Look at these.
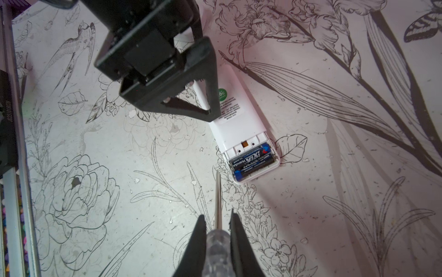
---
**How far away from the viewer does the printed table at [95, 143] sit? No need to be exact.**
~222 millimeters

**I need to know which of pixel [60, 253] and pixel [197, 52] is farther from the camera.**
pixel [60, 253]

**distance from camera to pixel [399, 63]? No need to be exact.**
~168 millimeters

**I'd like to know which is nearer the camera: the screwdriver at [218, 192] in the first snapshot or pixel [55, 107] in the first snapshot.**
the screwdriver at [218, 192] in the first snapshot

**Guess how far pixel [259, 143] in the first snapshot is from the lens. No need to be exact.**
~161 millimeters

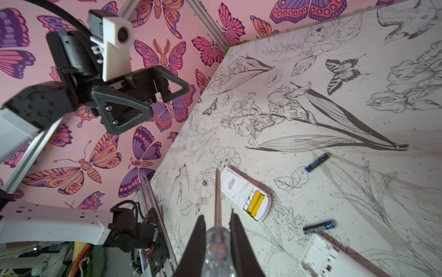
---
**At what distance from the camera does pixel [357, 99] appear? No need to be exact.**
~283 millimeters

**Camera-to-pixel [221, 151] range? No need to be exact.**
~472 millimeters

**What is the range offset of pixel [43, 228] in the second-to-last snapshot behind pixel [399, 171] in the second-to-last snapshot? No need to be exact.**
~60 millimeters

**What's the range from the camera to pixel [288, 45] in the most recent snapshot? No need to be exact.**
~471 millimeters

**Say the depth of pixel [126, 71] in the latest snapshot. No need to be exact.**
~267 millimeters

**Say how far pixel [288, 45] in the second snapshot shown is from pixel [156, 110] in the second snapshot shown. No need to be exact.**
~571 millimeters

